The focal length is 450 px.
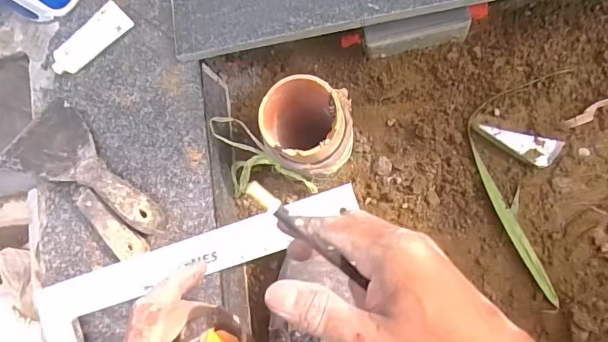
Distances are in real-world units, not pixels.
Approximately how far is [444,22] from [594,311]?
0.346 m

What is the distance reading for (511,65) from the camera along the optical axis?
53.5 centimetres

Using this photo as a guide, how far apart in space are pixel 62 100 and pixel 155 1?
0.160 meters

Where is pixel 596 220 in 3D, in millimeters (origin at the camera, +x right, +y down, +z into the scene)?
(322, 54, 501)

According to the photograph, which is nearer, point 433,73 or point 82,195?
point 82,195

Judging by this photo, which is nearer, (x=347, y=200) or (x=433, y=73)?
(x=347, y=200)

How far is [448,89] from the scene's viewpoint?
0.544 metres

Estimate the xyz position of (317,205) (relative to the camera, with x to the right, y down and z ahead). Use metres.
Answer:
(0.014, 0.034, 0.443)

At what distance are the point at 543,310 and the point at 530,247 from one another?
0.222ft

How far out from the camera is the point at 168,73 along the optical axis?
51.3cm

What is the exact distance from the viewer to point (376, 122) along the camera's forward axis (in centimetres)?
55.4

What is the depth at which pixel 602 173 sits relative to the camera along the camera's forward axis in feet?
1.687

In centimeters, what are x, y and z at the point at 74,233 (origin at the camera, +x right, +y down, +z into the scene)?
(-26.0, 7.0, 51.4)

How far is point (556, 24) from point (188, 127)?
0.446 metres

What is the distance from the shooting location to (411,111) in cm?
54.7

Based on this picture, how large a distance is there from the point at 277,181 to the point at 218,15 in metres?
0.202

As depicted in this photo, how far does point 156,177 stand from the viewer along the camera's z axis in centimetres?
50.1

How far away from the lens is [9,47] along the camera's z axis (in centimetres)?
56.3

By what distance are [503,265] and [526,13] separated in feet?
0.989

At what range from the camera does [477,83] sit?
53.8cm
